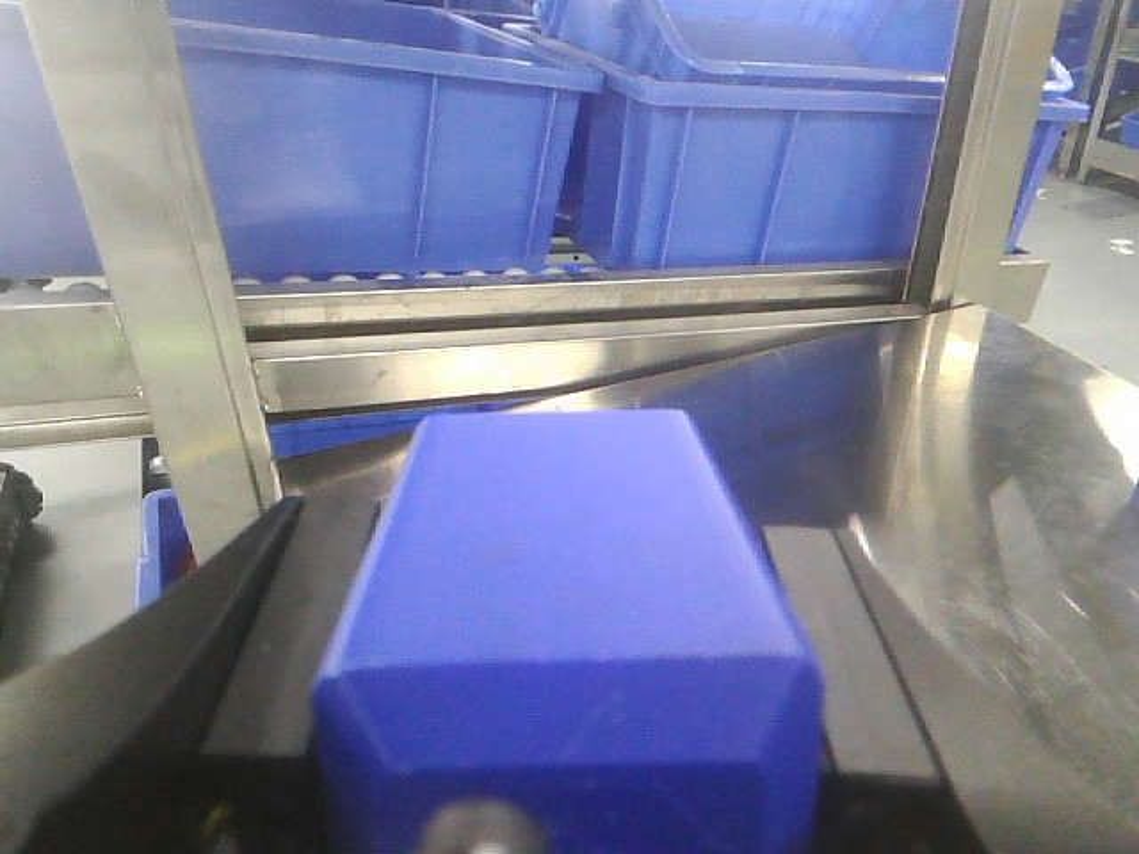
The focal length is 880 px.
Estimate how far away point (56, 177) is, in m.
0.542
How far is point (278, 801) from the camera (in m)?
0.075
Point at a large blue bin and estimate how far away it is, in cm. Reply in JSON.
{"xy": [566, 641], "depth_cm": 7.3}
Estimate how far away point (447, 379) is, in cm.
62.3
